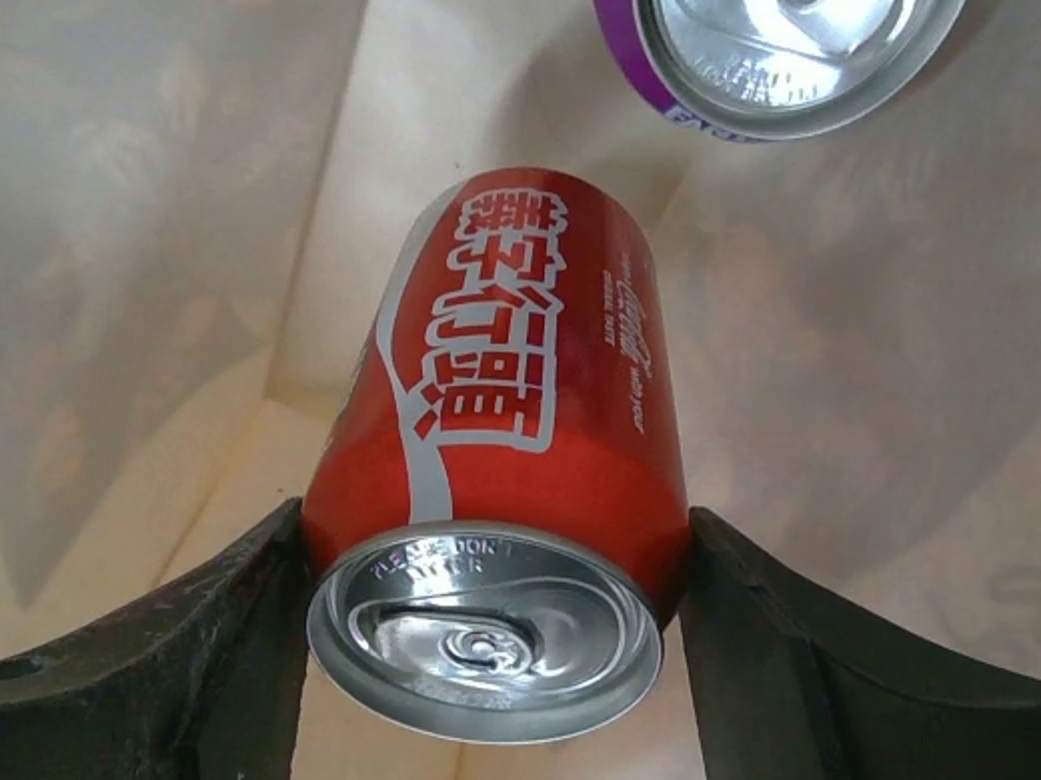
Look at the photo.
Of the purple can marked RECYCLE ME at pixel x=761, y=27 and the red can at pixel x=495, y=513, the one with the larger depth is the purple can marked RECYCLE ME.
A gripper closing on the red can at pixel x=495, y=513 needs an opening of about 0.056 metres.
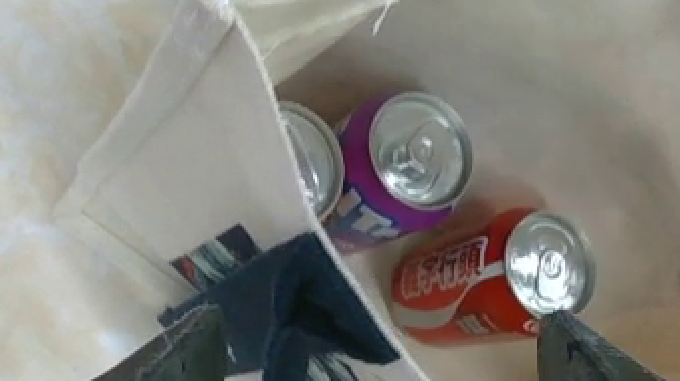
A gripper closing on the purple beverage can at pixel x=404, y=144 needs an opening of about 0.059 metres.
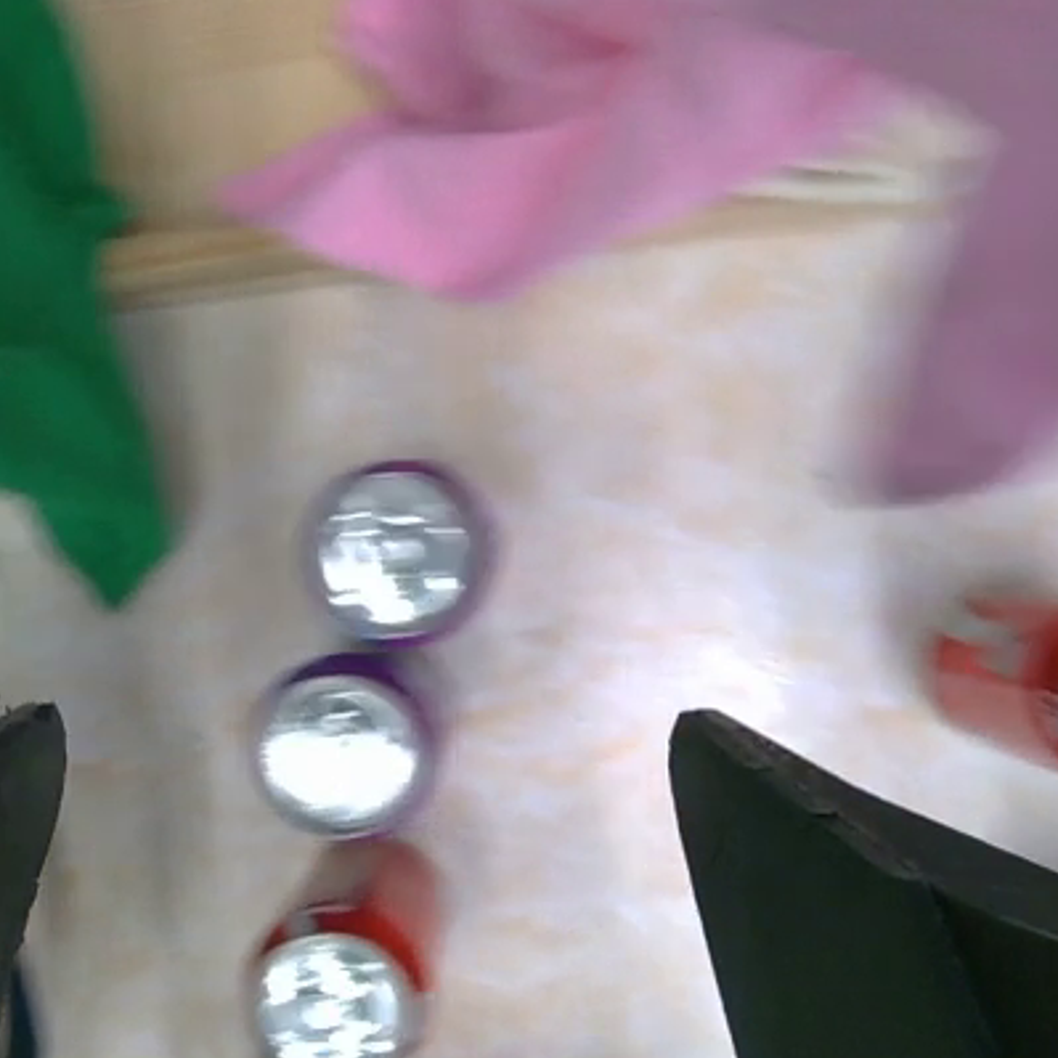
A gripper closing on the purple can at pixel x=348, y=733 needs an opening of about 0.060 metres.
